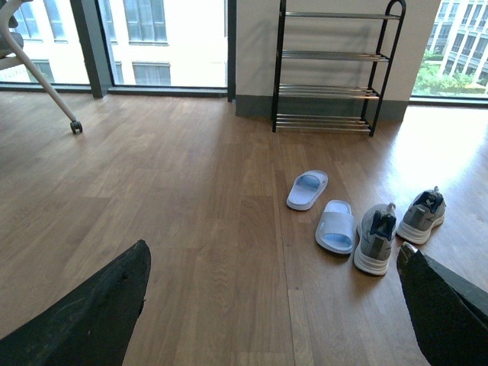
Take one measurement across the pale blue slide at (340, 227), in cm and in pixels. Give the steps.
Actual size ≈ 9.8 cm
Endpoints: (319, 223), (354, 230)
Size in the image = √((354 − 319)² + (230 − 223)²) = 36 px
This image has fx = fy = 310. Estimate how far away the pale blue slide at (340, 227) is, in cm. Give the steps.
Distance from the camera = focal length × actual size / size in the image = 310 × 9.8 / 36 = 84.4 cm
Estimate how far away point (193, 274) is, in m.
0.73
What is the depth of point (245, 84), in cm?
155.4
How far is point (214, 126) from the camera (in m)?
1.54
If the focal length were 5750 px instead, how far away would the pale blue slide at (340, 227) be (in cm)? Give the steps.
Distance from the camera = focal length × actual size / size in the image = 5750 × 9.8 / 36 = 1565.3 cm
